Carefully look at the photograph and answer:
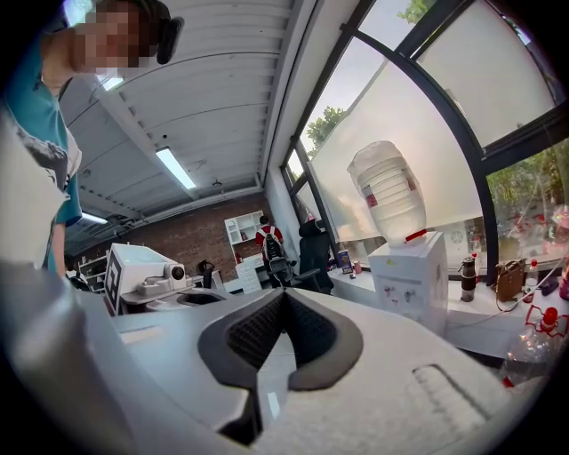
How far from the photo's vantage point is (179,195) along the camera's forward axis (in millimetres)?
2865

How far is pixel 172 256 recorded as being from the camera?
2.97m

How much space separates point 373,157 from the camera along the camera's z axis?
18.76 inches

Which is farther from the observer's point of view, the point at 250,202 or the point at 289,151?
the point at 250,202

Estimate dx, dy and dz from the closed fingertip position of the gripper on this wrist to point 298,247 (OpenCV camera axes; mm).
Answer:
(291, 417, 2681)

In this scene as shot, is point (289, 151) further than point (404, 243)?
Yes

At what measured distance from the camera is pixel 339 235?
179.3 cm

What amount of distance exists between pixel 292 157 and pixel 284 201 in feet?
2.95

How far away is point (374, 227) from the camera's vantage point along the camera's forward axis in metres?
1.19

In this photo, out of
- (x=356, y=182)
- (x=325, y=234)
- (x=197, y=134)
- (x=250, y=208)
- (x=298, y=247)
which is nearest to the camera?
(x=356, y=182)

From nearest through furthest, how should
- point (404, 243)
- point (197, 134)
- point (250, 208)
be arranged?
point (404, 243), point (197, 134), point (250, 208)

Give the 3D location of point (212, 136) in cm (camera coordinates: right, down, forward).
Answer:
(-111.0, -137.4, 171.5)

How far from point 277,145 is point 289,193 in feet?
3.33

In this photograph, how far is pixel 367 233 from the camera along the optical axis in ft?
4.26

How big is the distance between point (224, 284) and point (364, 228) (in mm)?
3426

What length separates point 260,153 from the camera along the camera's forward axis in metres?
2.58

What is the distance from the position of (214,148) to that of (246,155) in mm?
691

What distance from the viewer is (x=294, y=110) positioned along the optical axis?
1.47m

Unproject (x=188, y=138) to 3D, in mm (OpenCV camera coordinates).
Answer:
(-1432, -1290, 1532)

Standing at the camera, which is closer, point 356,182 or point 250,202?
point 356,182

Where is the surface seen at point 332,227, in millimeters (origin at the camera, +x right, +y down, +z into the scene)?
(678, 40, 1830)

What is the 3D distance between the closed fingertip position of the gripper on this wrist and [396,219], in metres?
0.58

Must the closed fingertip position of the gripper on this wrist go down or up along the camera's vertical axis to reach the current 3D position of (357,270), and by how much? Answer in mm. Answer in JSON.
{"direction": "down", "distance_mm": 462}

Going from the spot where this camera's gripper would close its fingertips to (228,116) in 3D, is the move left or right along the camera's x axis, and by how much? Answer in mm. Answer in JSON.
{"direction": "left", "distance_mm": 766}

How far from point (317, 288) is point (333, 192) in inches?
46.22

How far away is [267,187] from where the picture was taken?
3387 mm

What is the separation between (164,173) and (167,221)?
5.603 feet
